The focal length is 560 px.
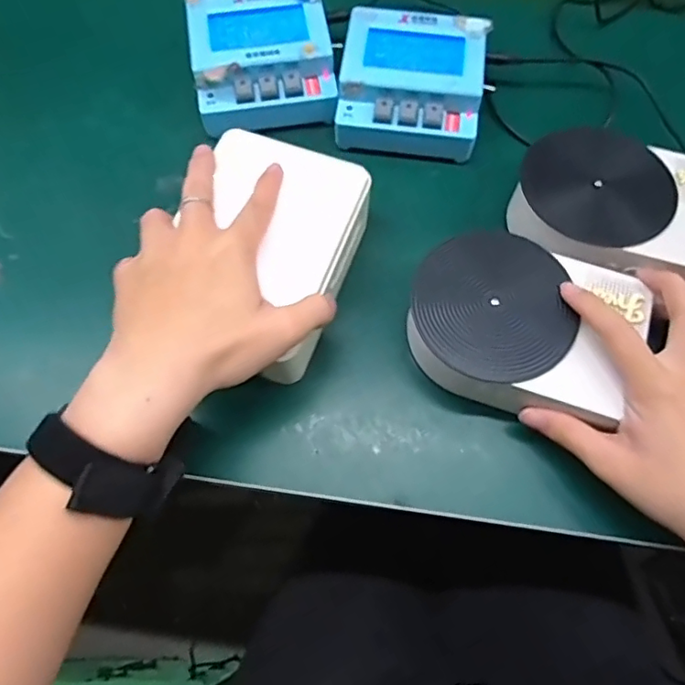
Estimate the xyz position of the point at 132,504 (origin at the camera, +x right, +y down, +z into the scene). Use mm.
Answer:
(-98, 75, 264)

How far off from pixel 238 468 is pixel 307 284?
0.387 feet

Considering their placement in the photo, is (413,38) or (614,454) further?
(413,38)

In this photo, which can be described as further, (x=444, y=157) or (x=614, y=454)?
(x=444, y=157)

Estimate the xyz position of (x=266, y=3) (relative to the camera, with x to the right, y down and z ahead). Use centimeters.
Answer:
(-5.7, -25.7, 42.7)

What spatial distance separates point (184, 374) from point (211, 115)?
23.4 cm

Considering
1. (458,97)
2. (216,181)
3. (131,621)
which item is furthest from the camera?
(131,621)

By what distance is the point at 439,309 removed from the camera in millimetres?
338

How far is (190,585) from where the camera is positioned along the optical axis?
927mm

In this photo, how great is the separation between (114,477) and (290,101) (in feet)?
0.967

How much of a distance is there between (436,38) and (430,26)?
1.1 centimetres

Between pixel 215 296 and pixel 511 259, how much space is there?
0.586 ft

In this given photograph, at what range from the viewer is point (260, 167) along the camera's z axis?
0.351 meters

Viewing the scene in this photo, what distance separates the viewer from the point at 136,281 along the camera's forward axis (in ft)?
0.962

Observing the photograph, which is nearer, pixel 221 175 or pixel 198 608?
pixel 221 175

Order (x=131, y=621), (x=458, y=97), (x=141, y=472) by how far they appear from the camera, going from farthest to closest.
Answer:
(x=131, y=621)
(x=458, y=97)
(x=141, y=472)

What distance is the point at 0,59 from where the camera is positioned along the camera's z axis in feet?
1.530

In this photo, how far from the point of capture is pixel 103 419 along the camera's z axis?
255mm

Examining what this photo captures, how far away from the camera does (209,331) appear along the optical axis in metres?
0.275

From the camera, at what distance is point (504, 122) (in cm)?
43.2

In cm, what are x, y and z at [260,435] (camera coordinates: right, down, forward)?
(-5.1, 5.8, 35.2)

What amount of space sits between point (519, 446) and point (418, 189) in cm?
19.9

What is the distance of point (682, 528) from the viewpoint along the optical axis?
0.288m
